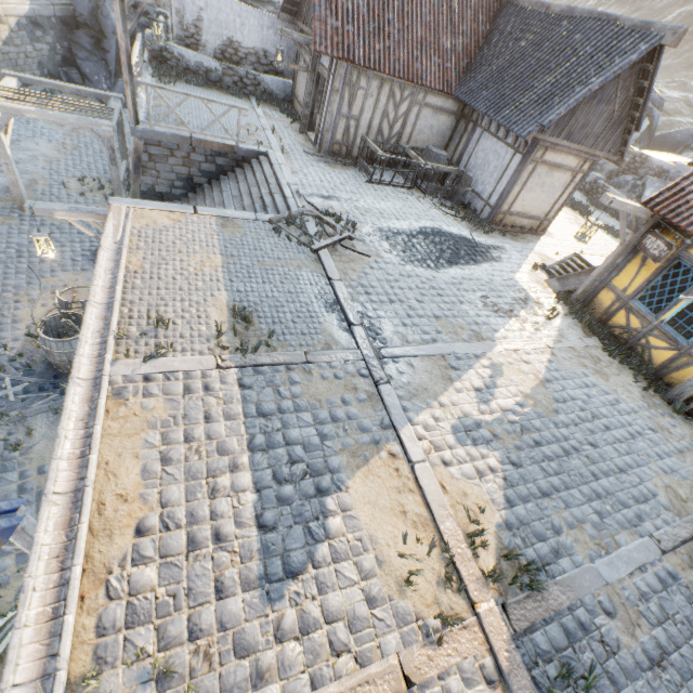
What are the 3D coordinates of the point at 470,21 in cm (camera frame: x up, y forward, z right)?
(1211, 1290, 462)

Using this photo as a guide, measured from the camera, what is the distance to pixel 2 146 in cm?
998

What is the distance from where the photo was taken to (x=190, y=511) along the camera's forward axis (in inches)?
152

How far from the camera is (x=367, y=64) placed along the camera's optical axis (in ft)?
37.0

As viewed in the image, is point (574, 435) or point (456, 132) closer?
point (574, 435)

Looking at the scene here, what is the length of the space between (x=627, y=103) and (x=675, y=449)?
10.5 meters

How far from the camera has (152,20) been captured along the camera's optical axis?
9531 mm

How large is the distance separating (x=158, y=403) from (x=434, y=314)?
5.77m

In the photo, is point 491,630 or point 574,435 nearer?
point 491,630

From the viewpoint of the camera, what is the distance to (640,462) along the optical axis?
21.1ft

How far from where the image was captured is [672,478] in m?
6.39

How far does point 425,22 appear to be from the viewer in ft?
39.7

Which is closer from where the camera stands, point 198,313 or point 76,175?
point 198,313

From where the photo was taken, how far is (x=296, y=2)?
13.5 m

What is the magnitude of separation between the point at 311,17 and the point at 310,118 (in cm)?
305

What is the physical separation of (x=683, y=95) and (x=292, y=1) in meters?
57.4

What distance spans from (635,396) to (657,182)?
57.4 ft

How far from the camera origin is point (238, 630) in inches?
130

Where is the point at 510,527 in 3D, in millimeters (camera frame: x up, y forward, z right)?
(-2517, 4809, 2277)

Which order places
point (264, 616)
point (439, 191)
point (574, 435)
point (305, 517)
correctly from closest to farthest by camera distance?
point (264, 616) → point (305, 517) → point (574, 435) → point (439, 191)

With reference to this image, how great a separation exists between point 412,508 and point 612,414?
5383 mm

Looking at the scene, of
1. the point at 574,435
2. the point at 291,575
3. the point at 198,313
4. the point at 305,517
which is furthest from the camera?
the point at 574,435

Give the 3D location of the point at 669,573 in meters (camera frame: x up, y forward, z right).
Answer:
(-3.28, 5.02, 4.68)
